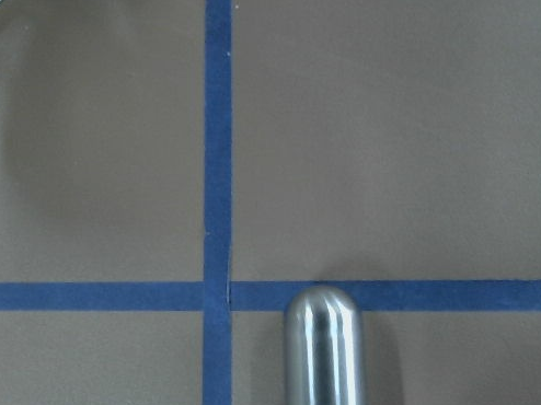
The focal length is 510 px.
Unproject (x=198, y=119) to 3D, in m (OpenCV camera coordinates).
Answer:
(-0.025, -0.029, 0.182)

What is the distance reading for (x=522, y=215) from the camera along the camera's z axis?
0.158 m

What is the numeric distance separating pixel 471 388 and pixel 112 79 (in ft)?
0.531

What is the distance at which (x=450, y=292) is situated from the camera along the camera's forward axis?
15.9cm

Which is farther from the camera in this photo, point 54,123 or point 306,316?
point 54,123

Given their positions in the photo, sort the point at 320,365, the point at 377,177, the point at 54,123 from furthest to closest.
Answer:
the point at 54,123, the point at 377,177, the point at 320,365

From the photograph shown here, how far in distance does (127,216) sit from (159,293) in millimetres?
30

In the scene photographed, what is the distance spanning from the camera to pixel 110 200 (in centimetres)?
18.4

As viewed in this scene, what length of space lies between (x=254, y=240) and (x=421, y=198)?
0.187 feet

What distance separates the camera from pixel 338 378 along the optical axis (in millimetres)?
146

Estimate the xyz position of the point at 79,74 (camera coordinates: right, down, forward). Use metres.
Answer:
(-0.070, -0.047, 0.193)

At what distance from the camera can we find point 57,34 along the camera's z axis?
0.197 m

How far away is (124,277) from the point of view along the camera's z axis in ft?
0.587

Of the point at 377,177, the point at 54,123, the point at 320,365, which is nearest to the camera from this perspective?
the point at 320,365

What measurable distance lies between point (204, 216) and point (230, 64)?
0.179 feet

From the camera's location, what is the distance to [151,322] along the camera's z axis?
0.574 feet

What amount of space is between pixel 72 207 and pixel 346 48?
0.366 feet

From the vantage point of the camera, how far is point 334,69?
0.176 meters

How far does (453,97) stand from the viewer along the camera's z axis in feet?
0.549

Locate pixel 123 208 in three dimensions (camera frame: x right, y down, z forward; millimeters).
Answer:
(-52, 2, 183)

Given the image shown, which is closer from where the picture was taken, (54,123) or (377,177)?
(377,177)

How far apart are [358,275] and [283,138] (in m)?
0.053
